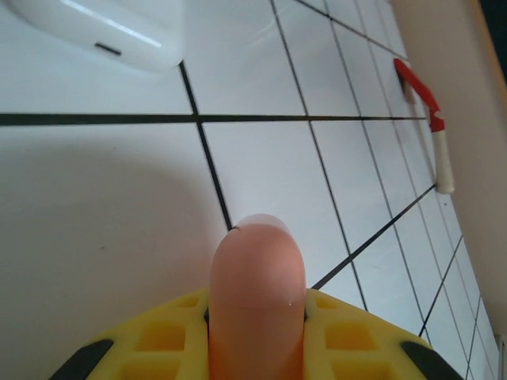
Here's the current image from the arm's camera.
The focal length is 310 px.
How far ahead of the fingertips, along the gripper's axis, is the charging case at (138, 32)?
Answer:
About 5.0 centimetres.
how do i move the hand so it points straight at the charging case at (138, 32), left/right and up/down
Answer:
Left 4.1 centimetres / up 7.4 centimetres.
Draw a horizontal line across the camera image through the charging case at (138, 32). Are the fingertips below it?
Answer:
Yes.
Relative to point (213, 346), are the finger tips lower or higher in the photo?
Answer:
Higher.
